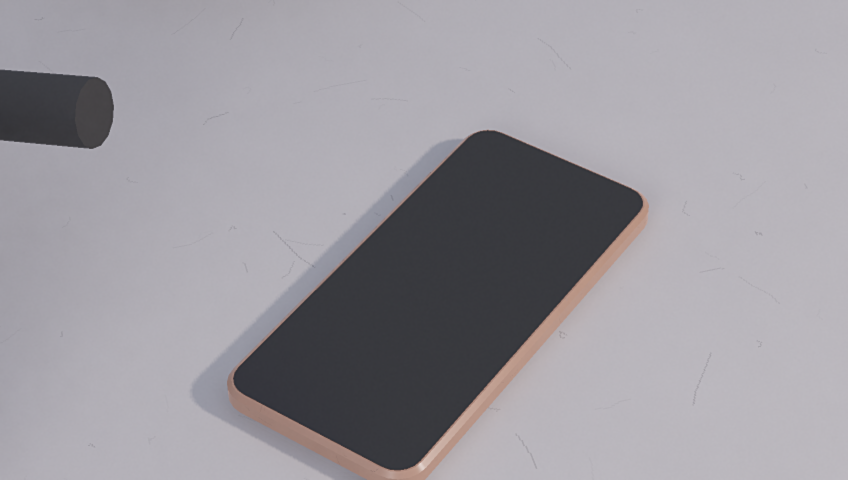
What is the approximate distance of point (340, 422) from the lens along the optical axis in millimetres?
615

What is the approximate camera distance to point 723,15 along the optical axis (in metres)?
0.767

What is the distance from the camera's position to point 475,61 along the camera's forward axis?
74.9 cm

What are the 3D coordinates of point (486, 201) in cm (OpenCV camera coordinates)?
(2.1, -1.3, 68.4)

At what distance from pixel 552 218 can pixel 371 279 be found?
0.212ft

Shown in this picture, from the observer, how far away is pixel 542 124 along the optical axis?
0.724 m

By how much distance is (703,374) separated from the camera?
638 millimetres

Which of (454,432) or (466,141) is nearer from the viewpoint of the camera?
(454,432)

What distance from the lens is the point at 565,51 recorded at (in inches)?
29.64

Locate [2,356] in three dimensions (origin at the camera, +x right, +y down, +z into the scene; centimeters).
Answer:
(-13.2, 3.6, 64.8)

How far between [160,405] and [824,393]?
0.202 metres

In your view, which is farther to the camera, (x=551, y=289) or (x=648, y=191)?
(x=648, y=191)

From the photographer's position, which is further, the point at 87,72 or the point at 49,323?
the point at 87,72

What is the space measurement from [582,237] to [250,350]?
114 millimetres

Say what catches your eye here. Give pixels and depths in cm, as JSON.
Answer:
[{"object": "phone", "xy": [438, 307], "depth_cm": 64.9}]

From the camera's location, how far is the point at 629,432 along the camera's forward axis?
62.2 centimetres

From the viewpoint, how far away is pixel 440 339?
639 millimetres
